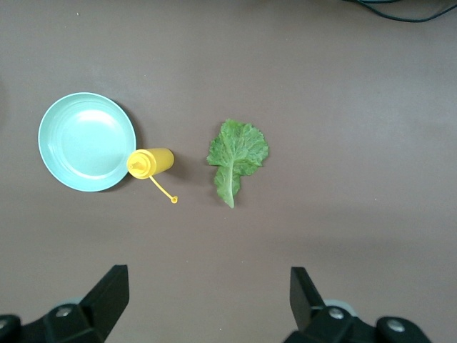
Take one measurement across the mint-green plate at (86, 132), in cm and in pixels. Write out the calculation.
Physical span: about 19.9 cm
Edges: (70, 186), (102, 95)
Span in the image = sqrt((102 - 70)^2 + (186 - 95)^2) = 96 px
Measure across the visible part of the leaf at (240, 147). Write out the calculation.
Physical span: about 13.8 cm
Edges: (215, 184), (254, 127)
Span in the image = sqrt((254 - 215)^2 + (184 - 127)^2) = 69 px
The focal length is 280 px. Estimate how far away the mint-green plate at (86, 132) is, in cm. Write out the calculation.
Distance from the camera = focal length * physical span / span in the image = 280 * 19.9 / 96 = 58.0 cm
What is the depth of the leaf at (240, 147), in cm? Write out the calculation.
Distance from the camera = focal length * physical span / span in the image = 280 * 13.8 / 69 = 56.0 cm
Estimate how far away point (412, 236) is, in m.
0.588
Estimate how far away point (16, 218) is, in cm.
60.0
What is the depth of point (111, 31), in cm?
54.9
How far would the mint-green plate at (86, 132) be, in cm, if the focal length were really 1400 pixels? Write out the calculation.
Distance from the camera = focal length * physical span / span in the image = 1400 * 19.9 / 96 = 290.2 cm
